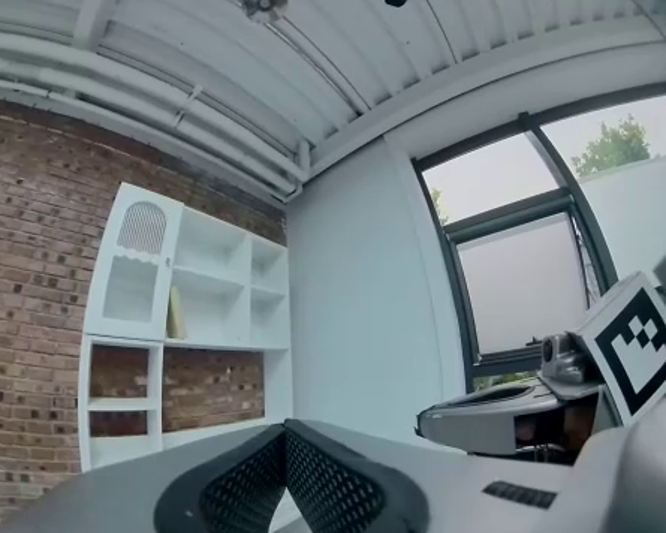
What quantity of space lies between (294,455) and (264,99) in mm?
1990

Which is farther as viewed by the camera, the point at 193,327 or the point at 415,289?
the point at 415,289

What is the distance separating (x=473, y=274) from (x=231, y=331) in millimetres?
1500

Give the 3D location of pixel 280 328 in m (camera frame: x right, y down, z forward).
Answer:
(-0.308, 0.369, 1.283)

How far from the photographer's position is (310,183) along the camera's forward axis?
6.594ft

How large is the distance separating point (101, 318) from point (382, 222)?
5.065 ft

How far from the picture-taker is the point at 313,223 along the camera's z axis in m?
1.835

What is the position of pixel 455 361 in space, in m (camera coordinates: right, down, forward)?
(0.618, 0.439, 1.009)

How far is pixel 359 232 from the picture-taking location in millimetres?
1566

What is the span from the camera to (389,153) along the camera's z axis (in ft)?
5.385

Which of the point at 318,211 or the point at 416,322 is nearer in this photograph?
the point at 416,322

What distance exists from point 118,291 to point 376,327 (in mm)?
1273

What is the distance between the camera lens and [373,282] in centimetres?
139.5

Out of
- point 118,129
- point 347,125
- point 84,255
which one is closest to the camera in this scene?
point 84,255

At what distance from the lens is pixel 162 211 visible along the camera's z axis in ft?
2.757

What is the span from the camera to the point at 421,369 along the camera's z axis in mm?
1085

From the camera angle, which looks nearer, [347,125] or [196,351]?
[196,351]

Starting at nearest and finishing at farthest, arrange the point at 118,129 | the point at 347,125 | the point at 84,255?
the point at 84,255, the point at 118,129, the point at 347,125

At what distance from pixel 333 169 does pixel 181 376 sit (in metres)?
1.878

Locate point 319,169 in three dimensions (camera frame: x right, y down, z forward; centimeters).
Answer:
(-9.6, -81.6, 188.9)

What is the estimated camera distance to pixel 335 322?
1438 millimetres

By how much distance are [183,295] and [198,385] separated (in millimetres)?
510

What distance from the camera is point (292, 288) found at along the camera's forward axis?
1.744m
